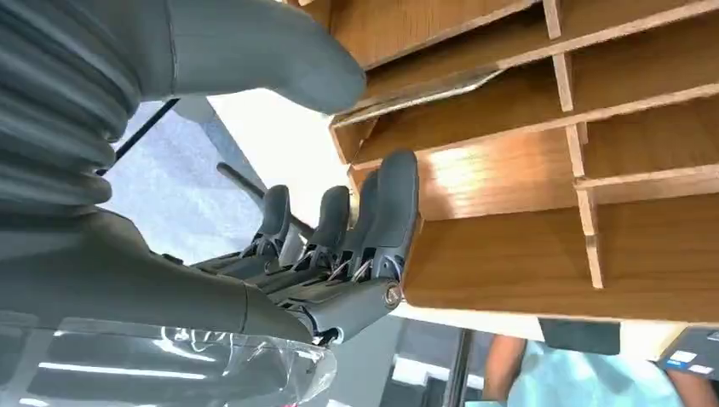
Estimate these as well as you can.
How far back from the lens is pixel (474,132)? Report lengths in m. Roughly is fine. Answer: 0.16 m or so.
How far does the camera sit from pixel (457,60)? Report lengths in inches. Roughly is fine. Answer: 6 in or so.
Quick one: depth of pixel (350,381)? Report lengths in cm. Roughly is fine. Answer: Around 103 cm.
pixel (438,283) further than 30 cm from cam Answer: no
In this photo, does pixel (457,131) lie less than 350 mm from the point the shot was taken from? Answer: yes
